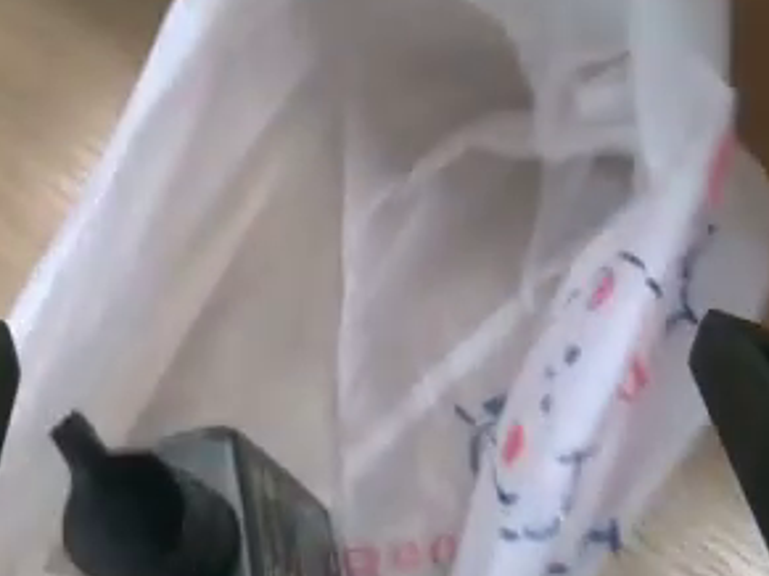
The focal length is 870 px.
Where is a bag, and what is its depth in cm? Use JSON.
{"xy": [395, 257], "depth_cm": 32.9}
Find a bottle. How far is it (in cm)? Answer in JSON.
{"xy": [194, 527], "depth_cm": 19.1}
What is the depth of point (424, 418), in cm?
31.1
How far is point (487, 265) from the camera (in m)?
0.324
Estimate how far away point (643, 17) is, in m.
0.235
